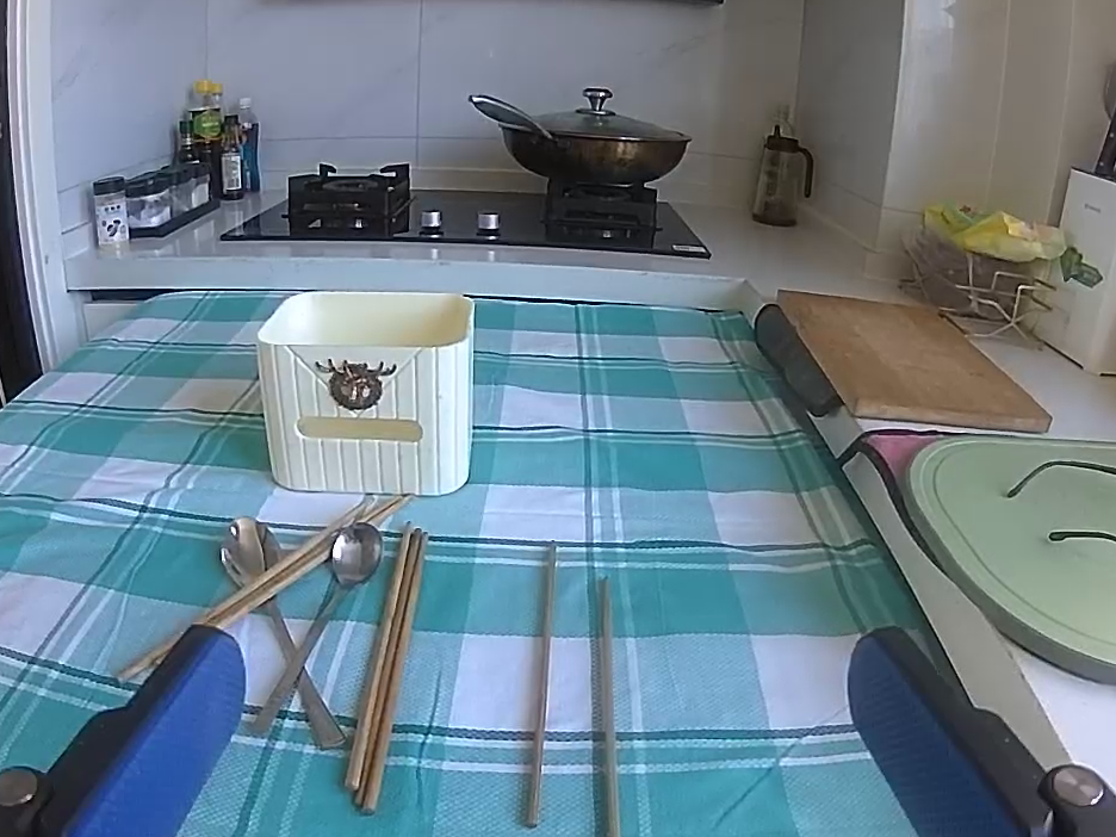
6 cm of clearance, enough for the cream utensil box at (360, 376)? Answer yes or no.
No

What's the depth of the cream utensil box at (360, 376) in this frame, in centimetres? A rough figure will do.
51 cm from the camera.

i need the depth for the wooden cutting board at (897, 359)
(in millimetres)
The camera is 664 mm from the wooden cutting board at (897, 359).

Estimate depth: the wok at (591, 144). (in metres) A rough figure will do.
Around 1.05 m.

